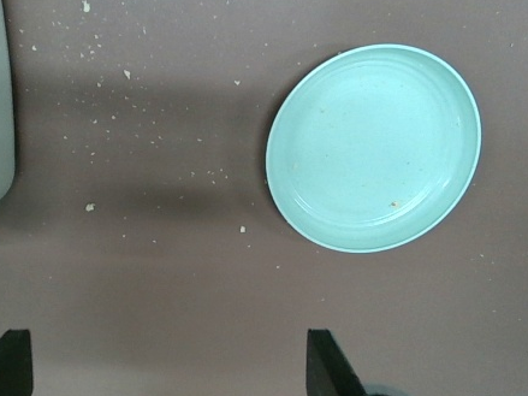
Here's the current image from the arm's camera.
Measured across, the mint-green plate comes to 0.198 metres.
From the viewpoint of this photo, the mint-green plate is 0.438 metres away.
